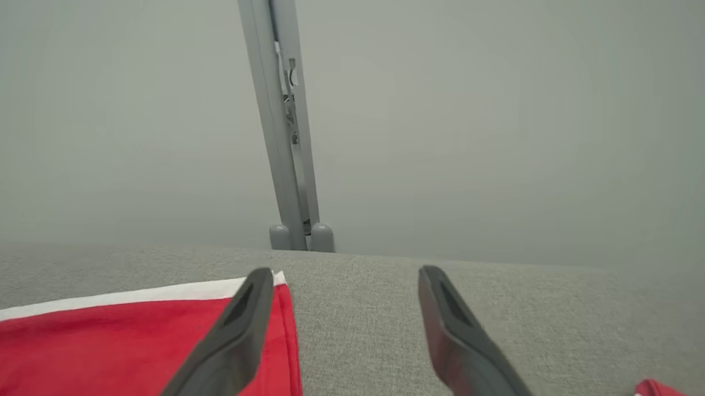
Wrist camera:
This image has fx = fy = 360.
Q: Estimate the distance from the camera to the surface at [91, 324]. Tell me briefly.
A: Somewhere near 0.217 m.
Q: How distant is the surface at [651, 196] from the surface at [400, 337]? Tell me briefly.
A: About 0.480 m apart.
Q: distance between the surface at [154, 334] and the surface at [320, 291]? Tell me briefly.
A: It's about 0.121 m.
